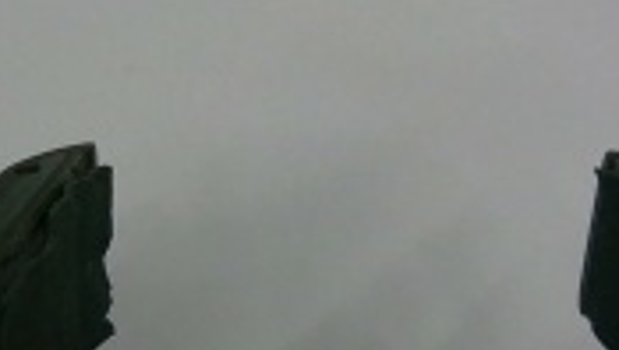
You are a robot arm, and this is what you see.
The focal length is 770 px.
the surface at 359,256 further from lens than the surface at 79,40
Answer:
no
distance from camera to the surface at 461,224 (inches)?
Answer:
7.0 inches
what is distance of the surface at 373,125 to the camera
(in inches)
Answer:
7.5 inches
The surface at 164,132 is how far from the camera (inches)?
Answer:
7.3 inches
